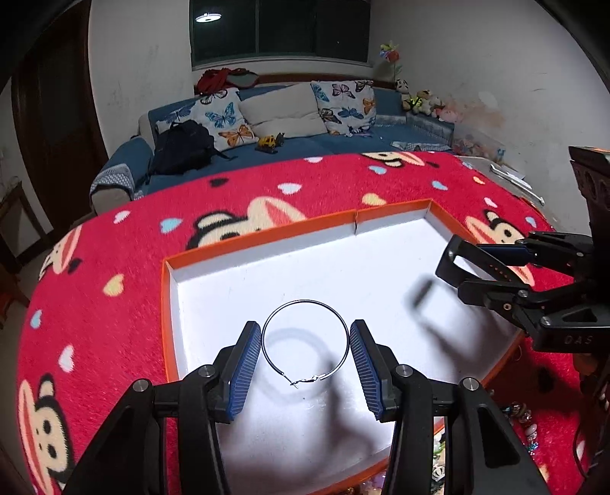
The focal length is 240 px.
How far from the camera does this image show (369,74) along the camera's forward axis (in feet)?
6.737

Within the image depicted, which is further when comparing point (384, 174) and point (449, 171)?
point (449, 171)

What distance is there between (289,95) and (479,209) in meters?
1.583

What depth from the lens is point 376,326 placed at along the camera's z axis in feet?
0.563

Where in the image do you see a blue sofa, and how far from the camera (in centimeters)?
[305,145], 132.1 centimeters

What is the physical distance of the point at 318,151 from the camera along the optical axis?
4.111 ft

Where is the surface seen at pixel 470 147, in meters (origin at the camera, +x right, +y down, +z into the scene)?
(1.308, -0.932, 1.344)

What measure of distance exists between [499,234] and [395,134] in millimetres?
1705

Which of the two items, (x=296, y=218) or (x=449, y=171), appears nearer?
(x=296, y=218)

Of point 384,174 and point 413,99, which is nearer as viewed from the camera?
point 384,174

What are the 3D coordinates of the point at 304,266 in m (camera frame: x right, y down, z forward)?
(-0.001, 0.001, 0.209)

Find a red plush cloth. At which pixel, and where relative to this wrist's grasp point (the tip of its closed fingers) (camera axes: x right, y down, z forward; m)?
[114,324], offset (-0.178, 0.021, 0.029)

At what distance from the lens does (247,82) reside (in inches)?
51.91

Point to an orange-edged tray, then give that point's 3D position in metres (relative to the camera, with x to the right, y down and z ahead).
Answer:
(267, 236), at (-0.033, -0.025, 0.202)

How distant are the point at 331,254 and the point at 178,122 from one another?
150.5 centimetres

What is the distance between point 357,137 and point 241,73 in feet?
3.387

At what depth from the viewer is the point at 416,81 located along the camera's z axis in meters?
1.628

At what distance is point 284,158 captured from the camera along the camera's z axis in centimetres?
116.4

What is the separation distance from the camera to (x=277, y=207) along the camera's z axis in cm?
27.6

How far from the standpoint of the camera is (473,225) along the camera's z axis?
276 millimetres

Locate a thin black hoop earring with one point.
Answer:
(305, 303)
